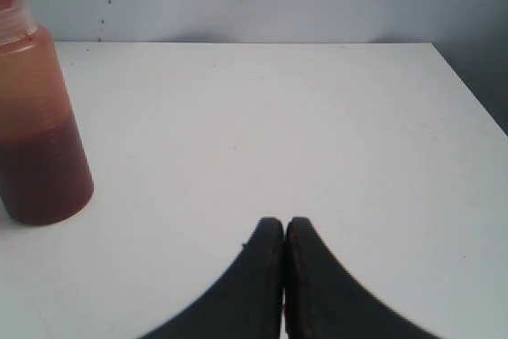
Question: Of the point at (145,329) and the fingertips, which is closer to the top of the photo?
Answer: The fingertips.

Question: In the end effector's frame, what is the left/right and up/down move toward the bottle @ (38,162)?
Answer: Left 0.18 metres and down 0.06 metres.

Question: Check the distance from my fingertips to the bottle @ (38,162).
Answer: 0.29 metres.

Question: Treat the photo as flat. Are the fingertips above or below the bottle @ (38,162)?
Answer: Below.

